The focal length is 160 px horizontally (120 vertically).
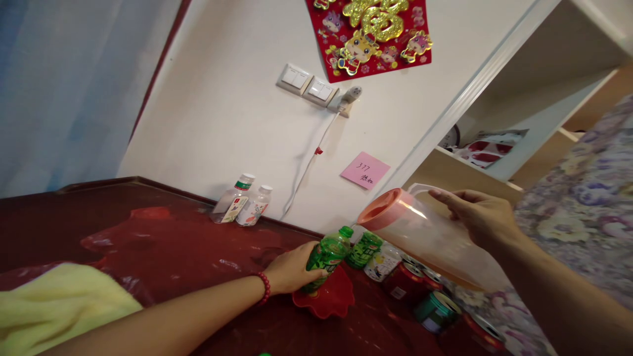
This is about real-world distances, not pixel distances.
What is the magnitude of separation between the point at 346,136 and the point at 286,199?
36.4 cm

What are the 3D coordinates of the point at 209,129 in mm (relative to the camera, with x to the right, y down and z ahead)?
(-324, -203, 497)

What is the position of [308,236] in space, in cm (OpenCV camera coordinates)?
(-0.9, 28.3, 56.7)

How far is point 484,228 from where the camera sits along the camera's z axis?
209 millimetres

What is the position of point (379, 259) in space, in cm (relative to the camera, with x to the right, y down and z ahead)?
(20.5, 32.3, 46.8)

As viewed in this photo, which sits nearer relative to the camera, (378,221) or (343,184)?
(378,221)

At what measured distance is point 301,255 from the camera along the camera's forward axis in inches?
12.36

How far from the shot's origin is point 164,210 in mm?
431

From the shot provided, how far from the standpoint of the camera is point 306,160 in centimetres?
53.8

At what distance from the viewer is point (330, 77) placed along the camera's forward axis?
475 mm

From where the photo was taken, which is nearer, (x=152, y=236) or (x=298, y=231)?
(x=152, y=236)

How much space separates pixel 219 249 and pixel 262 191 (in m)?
0.210

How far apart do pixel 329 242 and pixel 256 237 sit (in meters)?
0.220

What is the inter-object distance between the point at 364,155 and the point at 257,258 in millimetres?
523

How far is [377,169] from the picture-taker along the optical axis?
0.576m

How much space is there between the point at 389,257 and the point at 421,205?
0.312m

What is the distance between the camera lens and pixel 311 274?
0.297 metres

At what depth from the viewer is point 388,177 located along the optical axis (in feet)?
1.927

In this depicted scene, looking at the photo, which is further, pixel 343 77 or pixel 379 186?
pixel 379 186

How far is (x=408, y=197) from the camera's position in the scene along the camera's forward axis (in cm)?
27.0

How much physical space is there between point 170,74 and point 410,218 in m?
0.745

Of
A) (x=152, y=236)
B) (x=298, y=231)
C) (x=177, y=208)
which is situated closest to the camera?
(x=152, y=236)

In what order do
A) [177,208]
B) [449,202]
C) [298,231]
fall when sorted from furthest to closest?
[298,231] > [177,208] > [449,202]
